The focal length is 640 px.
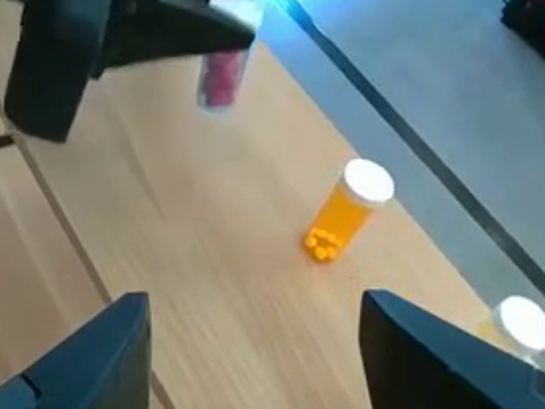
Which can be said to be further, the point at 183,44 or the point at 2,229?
the point at 2,229

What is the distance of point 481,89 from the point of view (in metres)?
2.447

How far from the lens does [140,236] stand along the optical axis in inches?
13.00

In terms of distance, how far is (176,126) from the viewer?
38.7 cm

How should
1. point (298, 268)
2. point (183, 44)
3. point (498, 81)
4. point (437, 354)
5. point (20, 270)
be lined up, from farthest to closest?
point (498, 81) > point (20, 270) > point (298, 268) > point (183, 44) > point (437, 354)

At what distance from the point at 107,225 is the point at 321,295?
121 mm

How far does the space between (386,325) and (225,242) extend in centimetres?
25.5

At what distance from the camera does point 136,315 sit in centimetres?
9.3

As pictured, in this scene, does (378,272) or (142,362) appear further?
(378,272)

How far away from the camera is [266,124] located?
41.6 centimetres

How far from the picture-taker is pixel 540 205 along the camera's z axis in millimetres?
2142

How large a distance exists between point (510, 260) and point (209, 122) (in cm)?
170.6

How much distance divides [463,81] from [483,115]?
16.6cm

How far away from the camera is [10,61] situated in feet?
1.220

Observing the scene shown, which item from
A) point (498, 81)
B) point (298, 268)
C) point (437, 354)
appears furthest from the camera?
point (498, 81)

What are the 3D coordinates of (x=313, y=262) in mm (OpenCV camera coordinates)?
(22, 32, 361)

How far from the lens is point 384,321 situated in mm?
97

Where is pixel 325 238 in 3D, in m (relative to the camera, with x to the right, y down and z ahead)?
(0.028, 0.019, 0.356)

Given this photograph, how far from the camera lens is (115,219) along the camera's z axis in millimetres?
332

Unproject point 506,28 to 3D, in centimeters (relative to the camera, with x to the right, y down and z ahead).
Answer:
(97.4, -74.2, 279.7)

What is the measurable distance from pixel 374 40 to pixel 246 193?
217.8 centimetres

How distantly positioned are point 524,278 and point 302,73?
934mm

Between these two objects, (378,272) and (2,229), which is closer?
(378,272)
